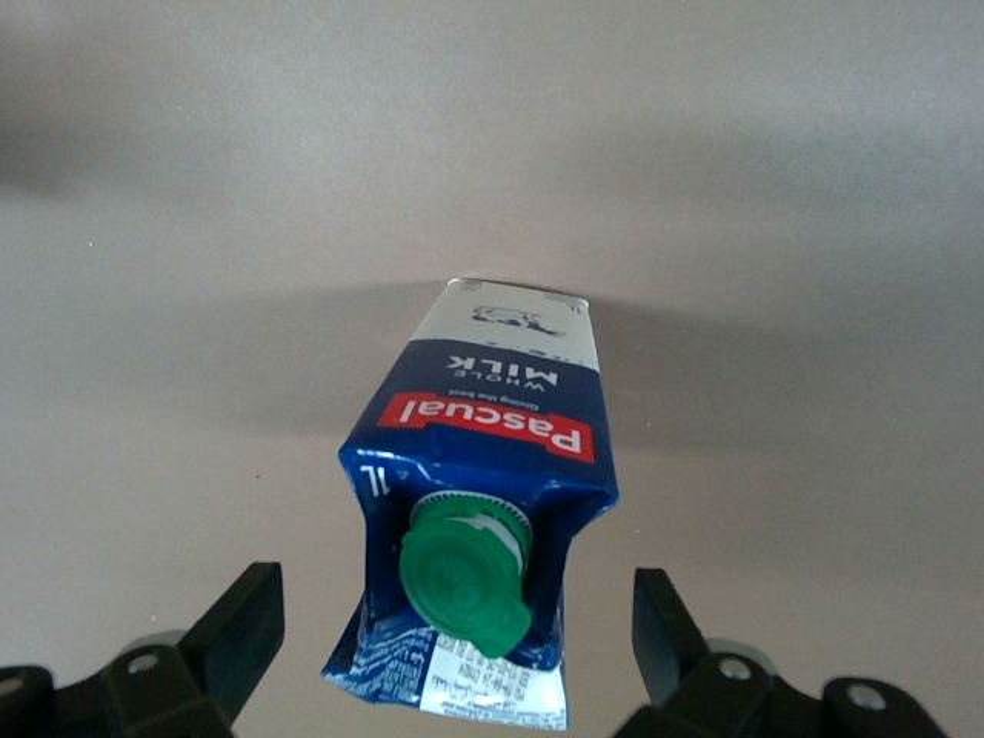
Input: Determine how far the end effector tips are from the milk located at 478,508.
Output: 3.7 cm
